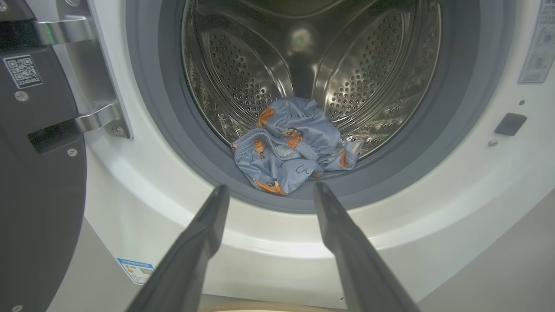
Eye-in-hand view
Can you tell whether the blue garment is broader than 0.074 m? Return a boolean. True
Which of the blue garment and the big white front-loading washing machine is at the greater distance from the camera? The big white front-loading washing machine
